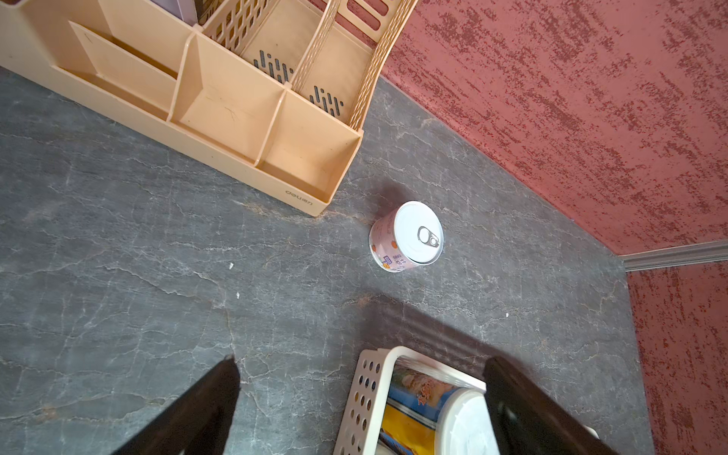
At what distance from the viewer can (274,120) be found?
243 mm

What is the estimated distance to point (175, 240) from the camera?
0.817 feet

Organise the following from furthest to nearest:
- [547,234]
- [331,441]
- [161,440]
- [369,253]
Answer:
1. [547,234]
2. [369,253]
3. [331,441]
4. [161,440]

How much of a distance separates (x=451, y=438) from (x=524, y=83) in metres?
0.486

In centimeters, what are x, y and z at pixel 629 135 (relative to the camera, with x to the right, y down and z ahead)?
(46.9, -14.8, 44.4)

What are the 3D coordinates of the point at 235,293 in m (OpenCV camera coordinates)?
(-0.128, 0.065, 0.260)

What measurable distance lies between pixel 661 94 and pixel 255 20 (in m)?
0.593

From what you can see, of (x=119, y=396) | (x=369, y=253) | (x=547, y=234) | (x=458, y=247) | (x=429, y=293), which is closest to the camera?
(x=119, y=396)

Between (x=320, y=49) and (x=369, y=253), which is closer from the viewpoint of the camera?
(x=369, y=253)

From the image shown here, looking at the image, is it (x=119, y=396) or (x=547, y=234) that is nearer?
(x=119, y=396)

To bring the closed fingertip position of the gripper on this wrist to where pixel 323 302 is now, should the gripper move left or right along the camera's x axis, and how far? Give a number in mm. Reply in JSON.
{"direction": "left", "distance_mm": 43}

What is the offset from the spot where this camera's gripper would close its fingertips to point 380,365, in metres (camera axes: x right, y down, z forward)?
(0.018, 0.068, 0.135)

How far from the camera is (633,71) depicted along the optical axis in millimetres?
368

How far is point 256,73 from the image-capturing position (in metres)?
0.230

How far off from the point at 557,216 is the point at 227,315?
68.7 centimetres

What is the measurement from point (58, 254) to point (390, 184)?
1.165 ft

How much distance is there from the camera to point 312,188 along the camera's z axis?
0.319 m

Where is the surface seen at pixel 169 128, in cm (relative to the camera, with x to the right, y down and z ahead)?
(-17.6, -8.3, 23.4)

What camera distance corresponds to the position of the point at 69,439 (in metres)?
0.187

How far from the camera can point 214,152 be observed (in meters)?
0.249

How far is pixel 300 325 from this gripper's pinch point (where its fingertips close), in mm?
203

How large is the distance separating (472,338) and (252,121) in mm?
404

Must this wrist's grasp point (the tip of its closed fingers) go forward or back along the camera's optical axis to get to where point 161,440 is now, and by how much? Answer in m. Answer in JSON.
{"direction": "back", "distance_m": 0.034}

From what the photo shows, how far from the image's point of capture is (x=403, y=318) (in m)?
0.339

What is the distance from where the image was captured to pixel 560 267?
1.780ft

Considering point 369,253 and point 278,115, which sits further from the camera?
point 369,253

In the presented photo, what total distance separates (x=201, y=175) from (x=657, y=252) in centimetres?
103.0
